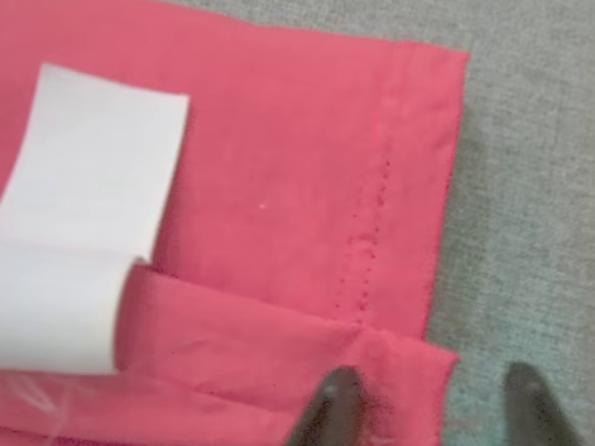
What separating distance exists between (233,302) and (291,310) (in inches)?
0.50

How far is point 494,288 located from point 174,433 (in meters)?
0.07

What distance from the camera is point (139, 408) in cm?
10.7

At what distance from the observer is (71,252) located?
11.3cm

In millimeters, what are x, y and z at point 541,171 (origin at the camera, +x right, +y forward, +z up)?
(55, 138, 12)

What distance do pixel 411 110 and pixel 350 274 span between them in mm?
37

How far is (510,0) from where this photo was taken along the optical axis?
6.72 inches

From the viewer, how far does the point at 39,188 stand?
0.414 ft

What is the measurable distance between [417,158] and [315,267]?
0.03m

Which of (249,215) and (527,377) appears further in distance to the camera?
(249,215)

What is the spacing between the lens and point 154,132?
0.13 meters

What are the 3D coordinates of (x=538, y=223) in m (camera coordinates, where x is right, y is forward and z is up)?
(0.052, 0.131, 0.001)

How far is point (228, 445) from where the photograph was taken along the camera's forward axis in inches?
4.06

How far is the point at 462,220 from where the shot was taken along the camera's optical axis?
13.2cm

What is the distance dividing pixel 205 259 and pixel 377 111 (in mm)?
46

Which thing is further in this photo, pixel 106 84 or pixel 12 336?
pixel 106 84

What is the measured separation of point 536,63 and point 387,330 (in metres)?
0.09

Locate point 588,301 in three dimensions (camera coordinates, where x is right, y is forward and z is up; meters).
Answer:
(0.060, 0.120, -0.015)

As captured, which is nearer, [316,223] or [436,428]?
[436,428]

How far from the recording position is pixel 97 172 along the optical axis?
0.13 m

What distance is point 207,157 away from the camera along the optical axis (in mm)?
131
